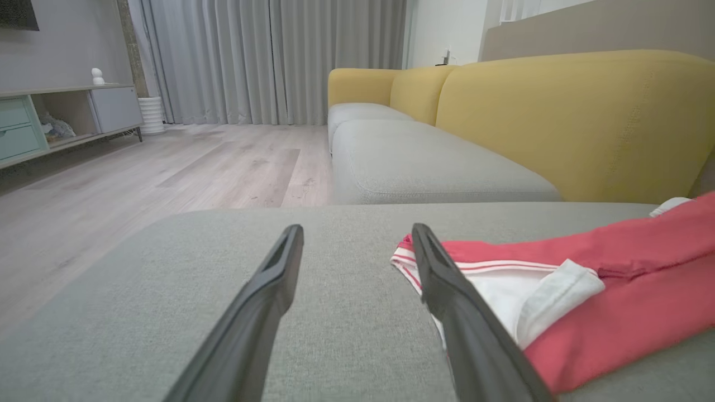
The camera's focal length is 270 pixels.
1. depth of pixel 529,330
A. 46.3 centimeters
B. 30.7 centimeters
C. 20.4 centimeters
C. 20.4 centimeters
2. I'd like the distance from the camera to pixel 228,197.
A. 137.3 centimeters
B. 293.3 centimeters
A. 137.3 centimeters
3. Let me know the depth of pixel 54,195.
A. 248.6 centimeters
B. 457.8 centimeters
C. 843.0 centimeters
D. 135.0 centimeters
D. 135.0 centimeters
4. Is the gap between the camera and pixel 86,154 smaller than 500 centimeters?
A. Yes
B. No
A. Yes
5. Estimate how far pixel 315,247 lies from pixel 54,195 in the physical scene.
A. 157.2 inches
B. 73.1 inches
B. 73.1 inches
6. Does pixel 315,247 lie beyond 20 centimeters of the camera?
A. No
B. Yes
B. Yes
